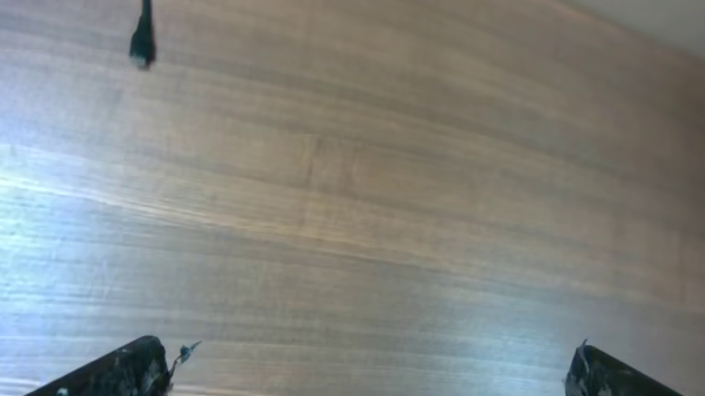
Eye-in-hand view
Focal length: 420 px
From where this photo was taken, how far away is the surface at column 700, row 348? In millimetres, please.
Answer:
479 mm.
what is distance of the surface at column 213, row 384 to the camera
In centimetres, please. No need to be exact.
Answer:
32 cm.
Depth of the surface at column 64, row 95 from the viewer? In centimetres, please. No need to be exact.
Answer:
34 cm.
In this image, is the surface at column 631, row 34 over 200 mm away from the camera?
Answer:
Yes.
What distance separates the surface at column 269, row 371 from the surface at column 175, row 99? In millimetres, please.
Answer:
238 mm.
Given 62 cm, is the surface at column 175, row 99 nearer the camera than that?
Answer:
Yes.
